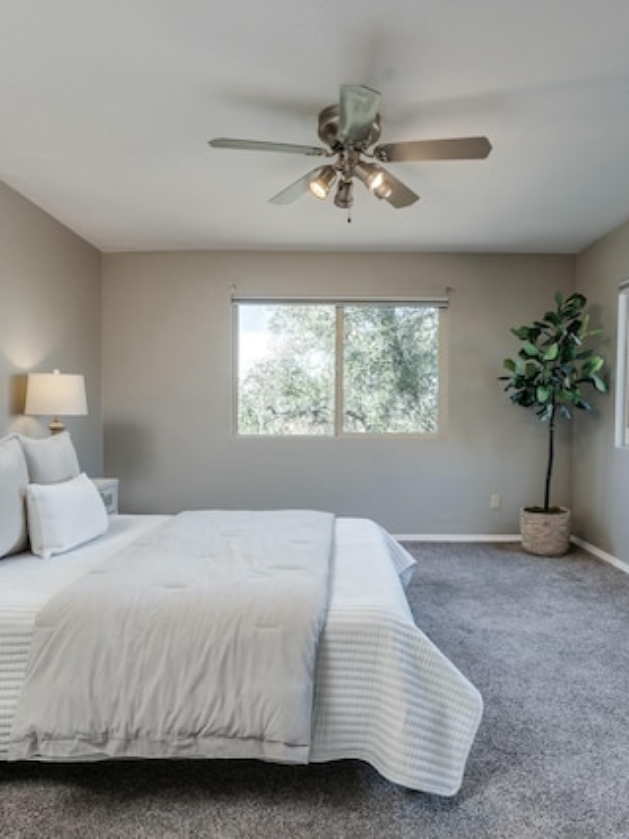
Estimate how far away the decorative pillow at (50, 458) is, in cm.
246.3
